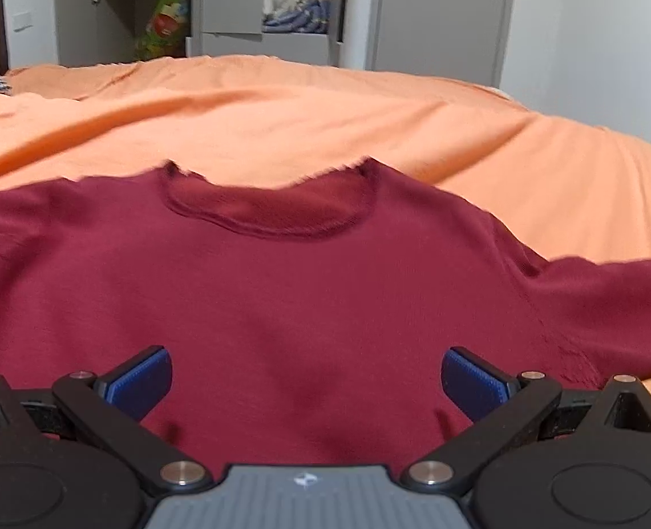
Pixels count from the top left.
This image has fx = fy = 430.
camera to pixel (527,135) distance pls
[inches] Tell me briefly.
Relative to the camera, pixel (527,135) sits at a depth of 19.3 in.
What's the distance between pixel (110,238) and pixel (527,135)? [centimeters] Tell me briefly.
A straight line from pixel (110,238) to pixel (527,135) would be 49.1 cm long.
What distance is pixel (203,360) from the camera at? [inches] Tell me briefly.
In camera coordinates, pixel (203,360) has a depth of 6.9 in.
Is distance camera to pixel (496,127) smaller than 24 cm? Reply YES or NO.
NO
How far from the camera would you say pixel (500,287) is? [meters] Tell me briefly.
Pixel (500,287) is at a depth of 0.227 m.
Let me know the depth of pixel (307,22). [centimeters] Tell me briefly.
The depth of pixel (307,22) is 221.6 cm.
